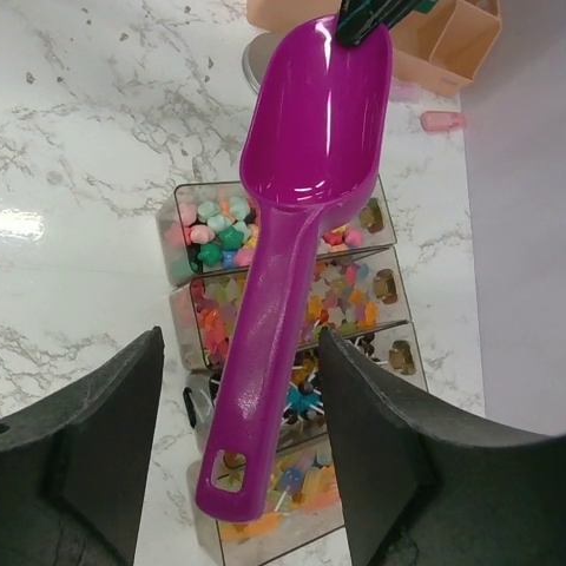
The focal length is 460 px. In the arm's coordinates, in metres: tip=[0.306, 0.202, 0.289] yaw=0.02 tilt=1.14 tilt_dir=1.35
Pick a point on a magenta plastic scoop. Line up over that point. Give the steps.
Magenta plastic scoop: at (309, 165)
Where the gripper would land: (227, 350)
Gap right in the picture ≈ 0.048 m
Gap up in the picture ≈ 0.085 m
Picture right, in the arm's axes = (cos(yaw), sin(yaw)) = (cos(0.02), sin(0.02)) = (1.000, 0.020)
Picture up, in the arm's axes = (-sin(yaw), cos(yaw)) = (-0.020, 1.000)
Move = gap right × picture right + gap up × picture up = 0.048 × (1.000, 0.020) + 0.085 × (-0.020, 1.000) = (0.046, 0.086) m
Target = tip + move = (0.306, 0.202) + (0.046, 0.086) = (0.352, 0.288) m
Distance to move = √(0.046² + 0.086²) = 0.098 m
Lined up to begin with (within 0.02 m)? 0.098 ≥ 0.02, so no
